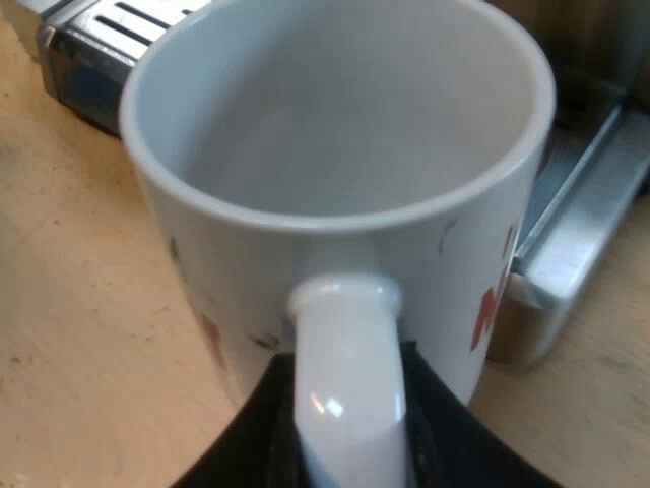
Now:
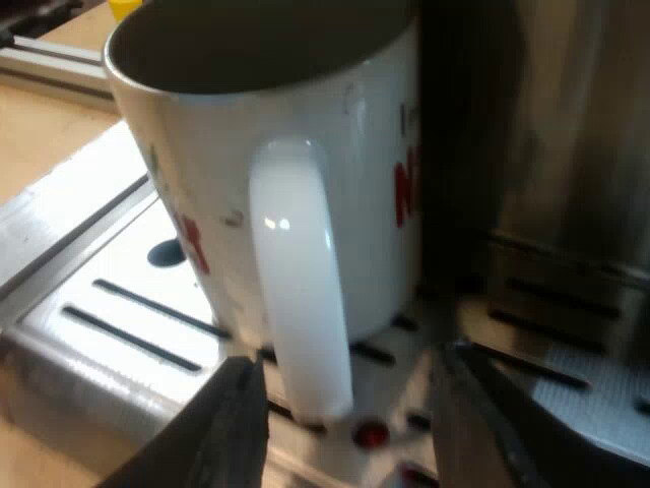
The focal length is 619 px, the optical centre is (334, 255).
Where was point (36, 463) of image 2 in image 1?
[83, 141]
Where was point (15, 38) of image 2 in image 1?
out of view
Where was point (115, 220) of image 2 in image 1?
out of view
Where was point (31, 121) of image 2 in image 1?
out of view
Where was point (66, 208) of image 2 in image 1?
out of view
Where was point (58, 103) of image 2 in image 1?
out of view
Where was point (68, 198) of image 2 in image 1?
out of view
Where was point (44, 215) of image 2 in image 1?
out of view
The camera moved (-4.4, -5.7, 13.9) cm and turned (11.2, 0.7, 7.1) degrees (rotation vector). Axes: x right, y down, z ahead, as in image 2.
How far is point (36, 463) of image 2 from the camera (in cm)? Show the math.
Match in image 1: (83, 141)
Lens distortion: small
With the camera's turn undone = (83, 141) rotated by (-11.2, -0.7, -7.1) degrees = (73, 295)
Shift in y = 295 - 463 = -168 px
Pixels from centre = 295 - 255 = 40 px
Depth = (focal length * move down - pixels from centre * move ahead) / shift = (619 * (-5.7) - 40 * 13.9) / (-168) = (-3528.3 - 556) / (-168) = -4084.3 / (-168) = 24.3 cm
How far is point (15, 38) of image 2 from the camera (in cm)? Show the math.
Match in image 1: out of view, so can't triangulate
Depth by eye: about 52.4 cm
